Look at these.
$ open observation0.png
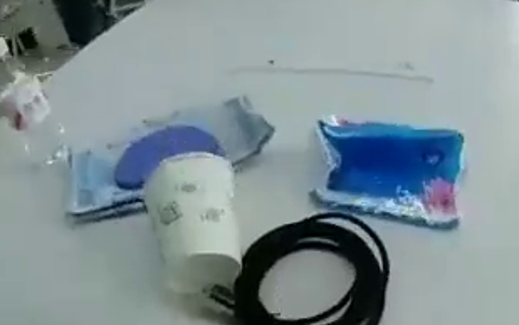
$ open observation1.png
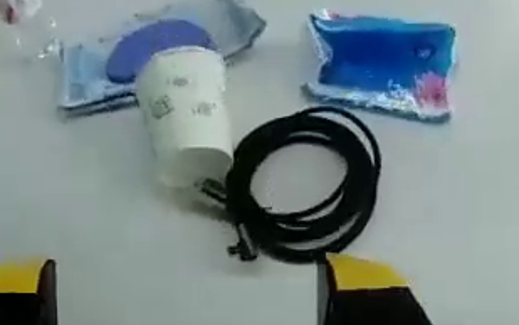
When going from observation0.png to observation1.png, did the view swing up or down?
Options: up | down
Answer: down
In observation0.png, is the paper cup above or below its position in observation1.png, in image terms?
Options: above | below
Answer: below
